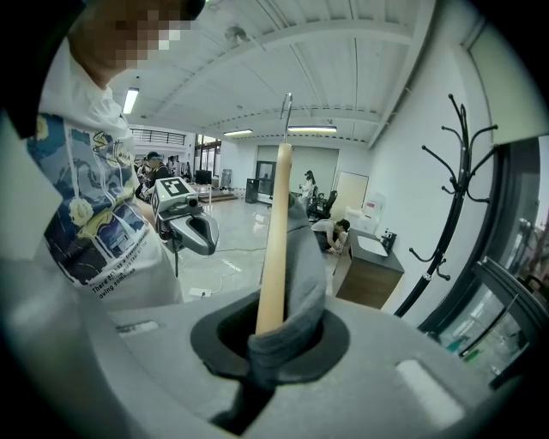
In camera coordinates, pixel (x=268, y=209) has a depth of 4742 millimetres.
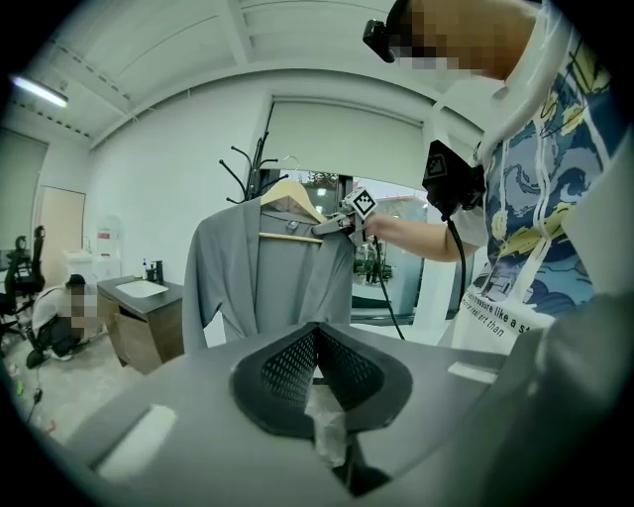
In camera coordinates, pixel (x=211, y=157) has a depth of 924 millimetres.
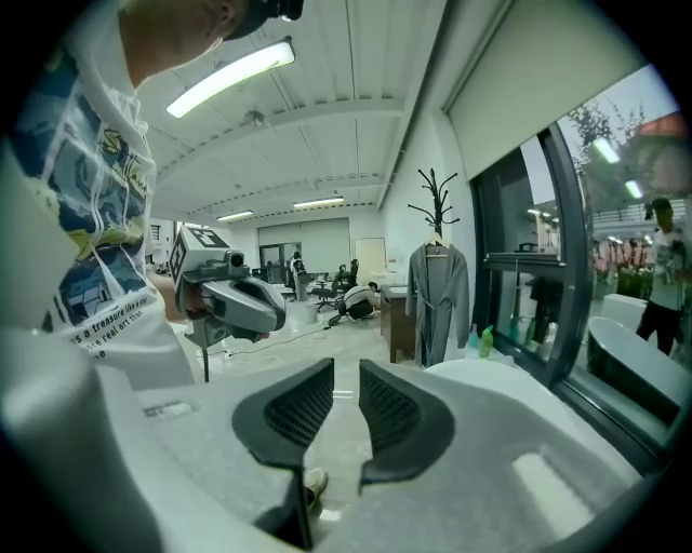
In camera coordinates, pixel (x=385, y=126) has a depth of 1693 millimetres.
